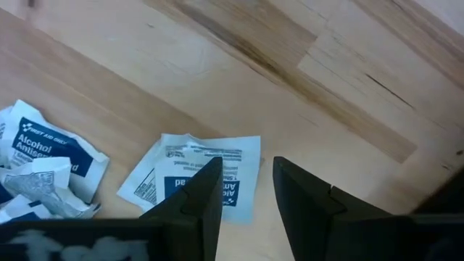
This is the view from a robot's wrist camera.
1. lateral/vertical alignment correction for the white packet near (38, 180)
left 104 mm, down 8 mm
